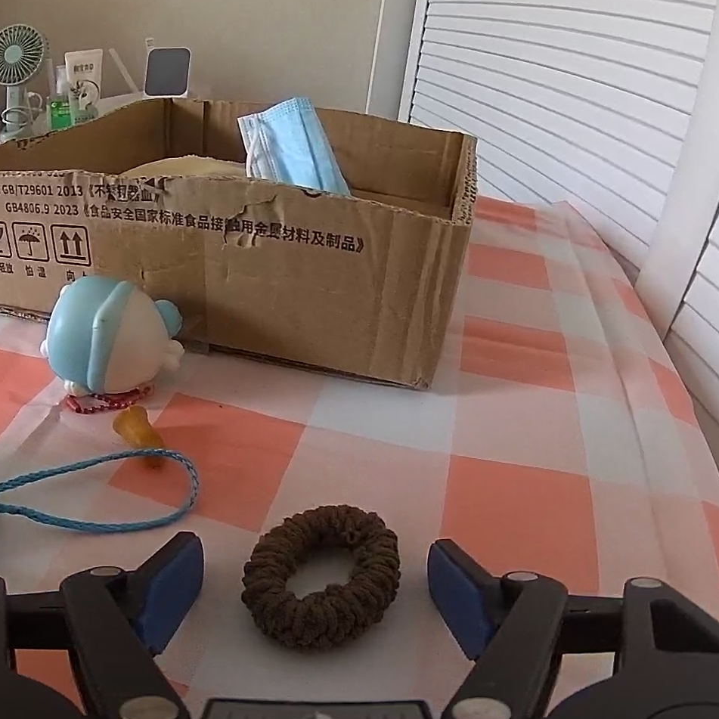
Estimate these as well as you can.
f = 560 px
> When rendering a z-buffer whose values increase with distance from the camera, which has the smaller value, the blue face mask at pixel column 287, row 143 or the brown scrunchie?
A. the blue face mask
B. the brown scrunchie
B. the brown scrunchie
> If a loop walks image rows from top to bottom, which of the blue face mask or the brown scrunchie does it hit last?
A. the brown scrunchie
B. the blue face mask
A. the brown scrunchie
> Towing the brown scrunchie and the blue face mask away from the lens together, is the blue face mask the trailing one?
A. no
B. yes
A. no
